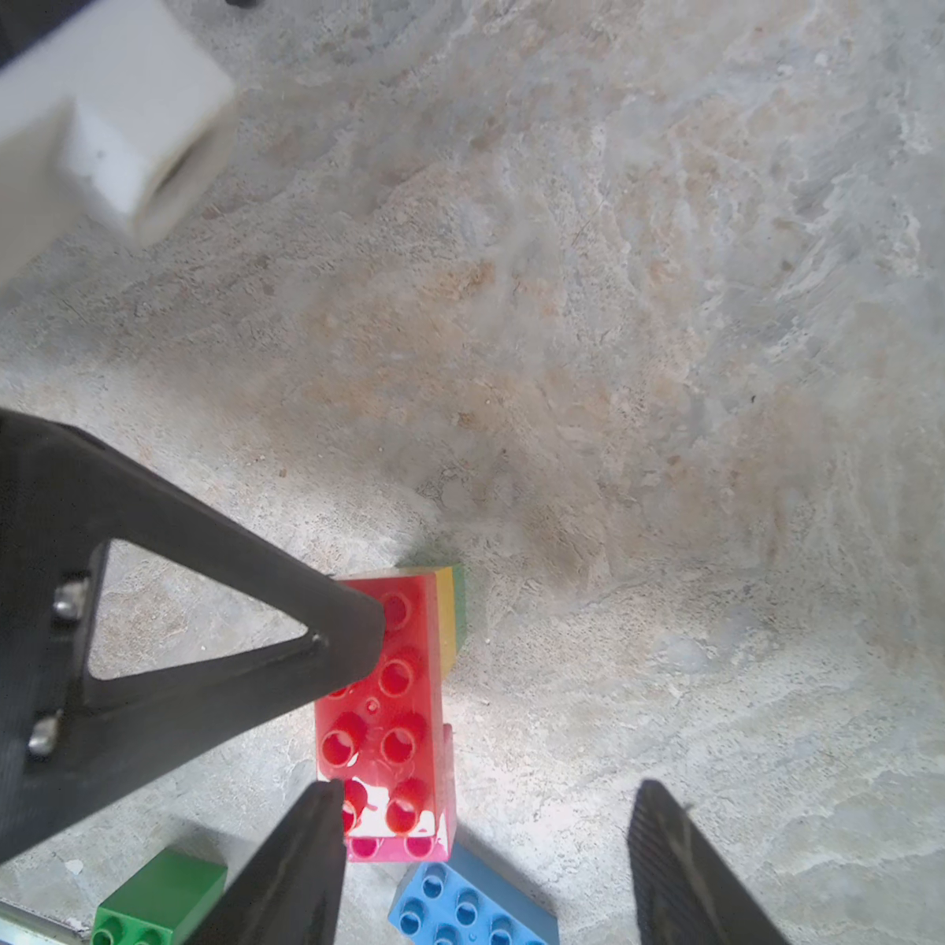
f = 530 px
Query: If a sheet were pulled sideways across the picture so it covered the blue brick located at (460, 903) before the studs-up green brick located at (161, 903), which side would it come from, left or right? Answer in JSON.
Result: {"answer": "right"}
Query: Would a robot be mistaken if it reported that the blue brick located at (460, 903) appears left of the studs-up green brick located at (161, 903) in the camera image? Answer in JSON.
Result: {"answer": "yes"}
